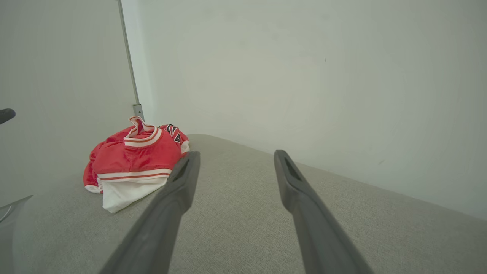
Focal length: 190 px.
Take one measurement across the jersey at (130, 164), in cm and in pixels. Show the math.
True size ≈ 20.4 cm
Edges: (100, 193), (173, 125)
Apparent size = √((173 − 100)² + (193 − 125)²) = 100 px
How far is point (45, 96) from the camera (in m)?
0.76
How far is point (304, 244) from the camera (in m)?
0.07
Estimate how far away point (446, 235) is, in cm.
24.8
